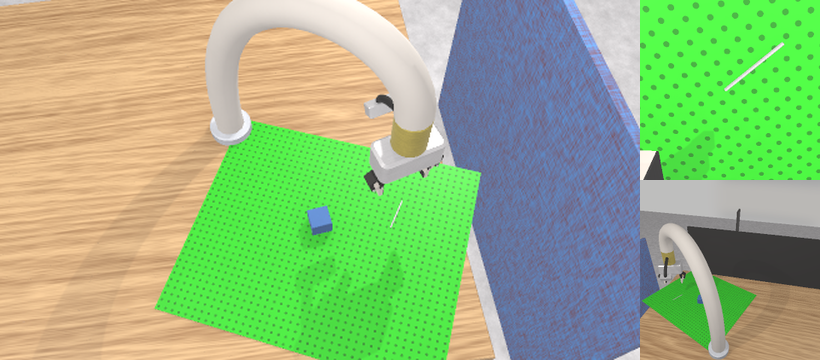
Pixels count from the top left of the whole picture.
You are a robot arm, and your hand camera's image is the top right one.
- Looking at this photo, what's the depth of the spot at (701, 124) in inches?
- about 10.4 inches
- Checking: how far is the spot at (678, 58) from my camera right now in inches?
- about 9.2 inches
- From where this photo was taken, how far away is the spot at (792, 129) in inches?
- about 10.2 inches
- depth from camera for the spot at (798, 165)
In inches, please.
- about 11.0 inches
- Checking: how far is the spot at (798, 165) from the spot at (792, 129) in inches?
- about 1.8 inches
